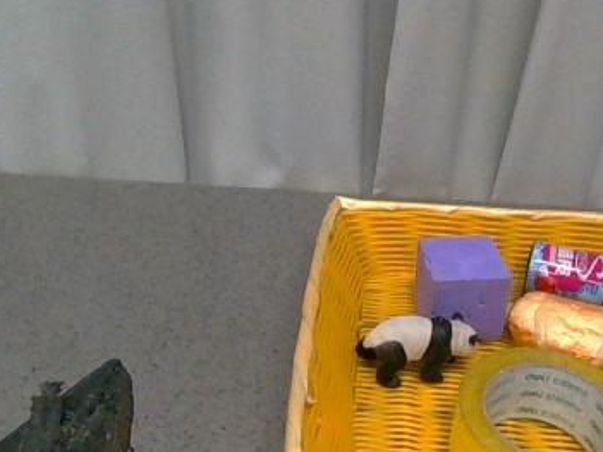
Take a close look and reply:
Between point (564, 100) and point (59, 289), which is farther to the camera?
point (564, 100)

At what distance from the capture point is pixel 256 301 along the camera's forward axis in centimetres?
57.1

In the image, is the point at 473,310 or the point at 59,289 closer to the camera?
the point at 473,310

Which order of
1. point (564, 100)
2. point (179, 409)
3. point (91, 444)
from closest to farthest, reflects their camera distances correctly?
point (91, 444), point (179, 409), point (564, 100)

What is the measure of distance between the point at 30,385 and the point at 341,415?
0.223 metres

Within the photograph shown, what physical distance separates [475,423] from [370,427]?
8.6 cm

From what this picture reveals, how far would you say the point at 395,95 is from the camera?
0.656 meters

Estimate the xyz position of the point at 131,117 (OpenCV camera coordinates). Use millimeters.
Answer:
(-170, -109, 711)

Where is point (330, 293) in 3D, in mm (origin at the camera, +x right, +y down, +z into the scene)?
(22, 49, 499)

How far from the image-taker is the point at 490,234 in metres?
0.583

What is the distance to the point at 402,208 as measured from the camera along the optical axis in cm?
58.5

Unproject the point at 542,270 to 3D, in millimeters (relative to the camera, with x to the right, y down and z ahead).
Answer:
(191, 35, 531)

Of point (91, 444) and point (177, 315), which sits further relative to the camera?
point (177, 315)

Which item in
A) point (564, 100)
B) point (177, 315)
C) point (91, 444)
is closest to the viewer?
point (91, 444)

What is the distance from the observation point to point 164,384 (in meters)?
0.488

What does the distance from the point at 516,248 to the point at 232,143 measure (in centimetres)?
31.2

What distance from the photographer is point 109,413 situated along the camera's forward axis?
9.0cm

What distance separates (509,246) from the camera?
58.3 centimetres

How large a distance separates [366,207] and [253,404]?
203mm

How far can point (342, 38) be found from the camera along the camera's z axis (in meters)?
0.642

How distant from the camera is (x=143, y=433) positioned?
1.473 feet

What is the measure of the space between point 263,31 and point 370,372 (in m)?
0.343

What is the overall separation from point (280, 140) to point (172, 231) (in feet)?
0.476
